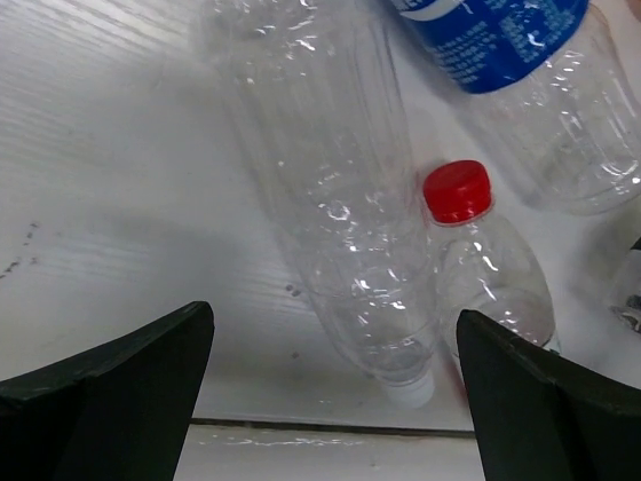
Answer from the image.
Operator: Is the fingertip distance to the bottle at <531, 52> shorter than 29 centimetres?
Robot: Yes
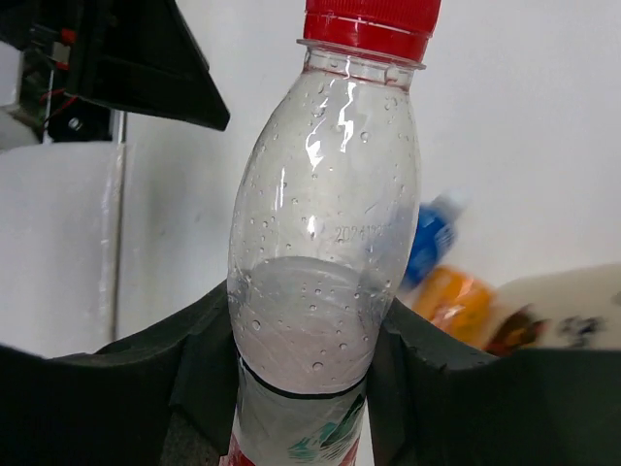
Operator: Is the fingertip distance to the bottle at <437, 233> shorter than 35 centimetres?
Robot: Yes
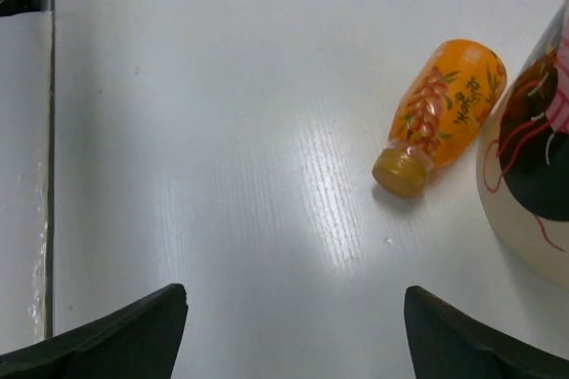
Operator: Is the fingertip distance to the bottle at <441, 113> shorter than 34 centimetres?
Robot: Yes
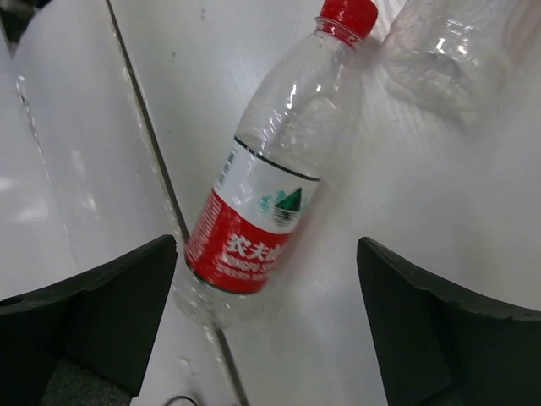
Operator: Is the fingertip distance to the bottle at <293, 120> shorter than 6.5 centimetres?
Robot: No
